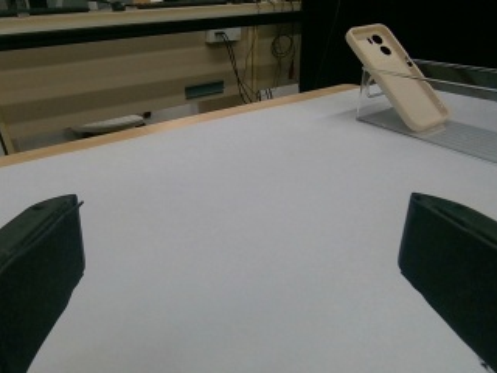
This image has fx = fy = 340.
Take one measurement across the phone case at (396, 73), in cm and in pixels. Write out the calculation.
Physical size ≈ 17.2 cm
Edges: (362, 26), (433, 126)
Size in pixels = √((433 - 362)² + (126 - 26)²) = 123 px
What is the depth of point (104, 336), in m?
0.19
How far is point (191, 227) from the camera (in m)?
0.28
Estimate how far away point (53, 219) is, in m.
0.08
